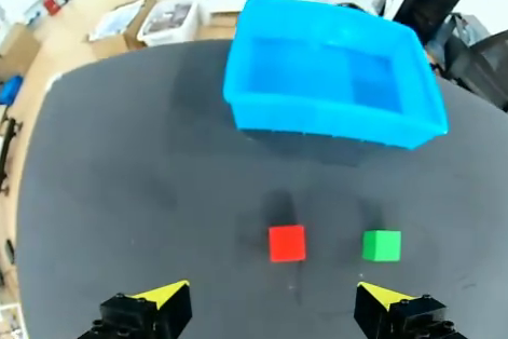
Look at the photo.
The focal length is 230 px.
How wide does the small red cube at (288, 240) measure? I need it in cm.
About 3.0 cm.
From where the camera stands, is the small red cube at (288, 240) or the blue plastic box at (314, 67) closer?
The small red cube.
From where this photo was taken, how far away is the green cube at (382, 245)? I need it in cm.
About 20.2 cm.
